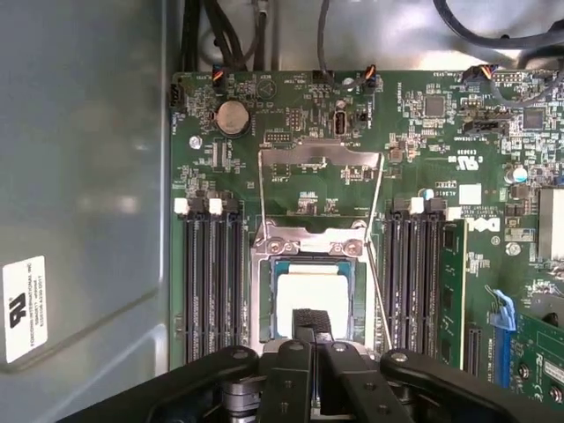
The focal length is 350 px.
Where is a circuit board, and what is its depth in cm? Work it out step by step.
Position in the image: (302, 153)
Edge pixels: (171, 226), (538, 226)
Size in pixels = 538 - 171 = 367 px
True size ≈ 22.4 cm
Depth = focal length * true size / size in pixels = 350 * 22.4 / 367 = 21.4 cm
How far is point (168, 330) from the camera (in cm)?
22.0
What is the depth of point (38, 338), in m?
0.11
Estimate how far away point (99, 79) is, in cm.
14.2
